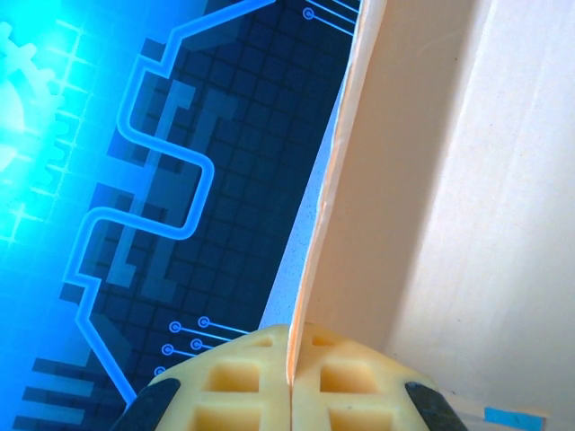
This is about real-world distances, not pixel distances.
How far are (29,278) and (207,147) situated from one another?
310mm

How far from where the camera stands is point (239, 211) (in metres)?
0.537

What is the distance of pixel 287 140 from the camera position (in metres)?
0.544

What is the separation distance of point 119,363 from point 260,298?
230 millimetres

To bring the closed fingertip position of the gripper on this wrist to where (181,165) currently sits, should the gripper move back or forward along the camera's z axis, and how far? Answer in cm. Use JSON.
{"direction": "forward", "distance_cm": 42.2}

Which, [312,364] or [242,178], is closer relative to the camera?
[312,364]

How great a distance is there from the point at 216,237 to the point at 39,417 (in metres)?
0.362

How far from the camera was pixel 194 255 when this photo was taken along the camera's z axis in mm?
529

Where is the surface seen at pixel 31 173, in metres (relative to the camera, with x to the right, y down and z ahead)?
(-0.351, -0.057, 0.475)

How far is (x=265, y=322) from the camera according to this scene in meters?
0.533

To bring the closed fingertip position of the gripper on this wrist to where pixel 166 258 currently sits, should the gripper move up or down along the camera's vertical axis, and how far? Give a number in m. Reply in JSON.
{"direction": "down", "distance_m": 0.030}

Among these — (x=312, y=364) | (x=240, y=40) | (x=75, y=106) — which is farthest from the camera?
(x=240, y=40)

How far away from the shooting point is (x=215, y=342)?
0.546 metres

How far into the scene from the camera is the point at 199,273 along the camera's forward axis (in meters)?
0.533

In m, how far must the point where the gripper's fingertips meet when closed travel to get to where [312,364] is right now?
0.024

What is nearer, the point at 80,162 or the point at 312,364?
the point at 312,364

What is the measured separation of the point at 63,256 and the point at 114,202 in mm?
104

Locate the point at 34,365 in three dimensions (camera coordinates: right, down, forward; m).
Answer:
(-0.362, 0.216, 0.495)

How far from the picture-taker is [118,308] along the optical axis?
51.2cm

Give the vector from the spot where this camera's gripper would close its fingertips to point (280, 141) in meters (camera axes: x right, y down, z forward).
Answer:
(-0.012, -0.148, 0.449)

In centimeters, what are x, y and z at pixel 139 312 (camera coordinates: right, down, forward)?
(-22.0, 14.5, 51.9)

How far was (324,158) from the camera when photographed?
1.708ft

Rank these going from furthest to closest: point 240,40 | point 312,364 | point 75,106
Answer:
point 240,40
point 75,106
point 312,364

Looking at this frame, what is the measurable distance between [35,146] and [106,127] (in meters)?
0.096

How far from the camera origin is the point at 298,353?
7.1 centimetres

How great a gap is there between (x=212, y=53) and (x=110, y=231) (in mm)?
299
